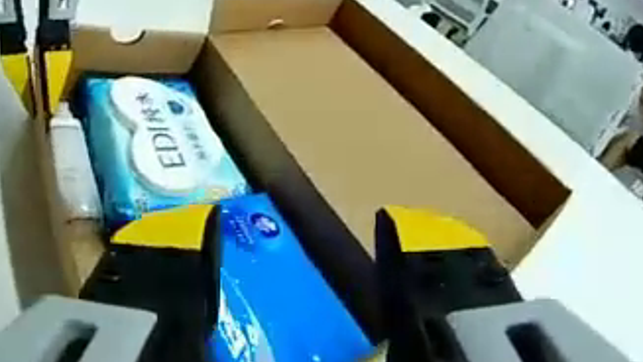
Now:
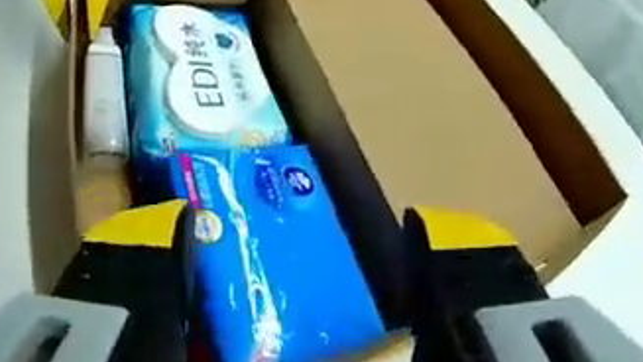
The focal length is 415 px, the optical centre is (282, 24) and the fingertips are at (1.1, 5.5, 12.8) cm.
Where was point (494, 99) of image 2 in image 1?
[436, 136]
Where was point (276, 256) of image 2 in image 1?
[257, 292]
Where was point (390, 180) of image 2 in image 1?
[348, 213]
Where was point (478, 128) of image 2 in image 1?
[424, 164]
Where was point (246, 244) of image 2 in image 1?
[228, 285]
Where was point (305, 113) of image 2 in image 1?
[259, 165]
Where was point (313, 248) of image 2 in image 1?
[290, 283]
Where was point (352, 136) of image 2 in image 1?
[307, 180]
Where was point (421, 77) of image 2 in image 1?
[362, 122]
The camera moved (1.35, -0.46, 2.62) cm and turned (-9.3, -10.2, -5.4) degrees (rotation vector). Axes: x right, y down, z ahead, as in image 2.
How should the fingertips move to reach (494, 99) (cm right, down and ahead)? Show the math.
Same point in image 1: (436, 136)
Lens distortion: too large to triangulate
Depth by eye ≈ 29.1 cm
Right of the camera ≈ 16.6 cm
Down from the camera ≈ 5.9 cm
Offset = (right, down, depth) - fingertips = (16.6, 5.9, 29.1) - (1.1, 5.5, 12.8) = (15.5, 0.4, 16.3) cm
Between the fingers? no
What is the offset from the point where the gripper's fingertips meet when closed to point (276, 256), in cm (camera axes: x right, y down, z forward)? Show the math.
Same point in image 1: (257, 292)
Lens distortion: too large to triangulate
Depth by eye ≈ 19.1 cm
Right of the camera ≈ -0.3 cm
Down from the camera ≈ 12.1 cm
Offset = (right, down, depth) - fingertips = (-0.3, 12.1, 19.1) - (1.1, 5.5, 12.8) = (-1.4, 6.6, 6.3) cm
Between the fingers? no
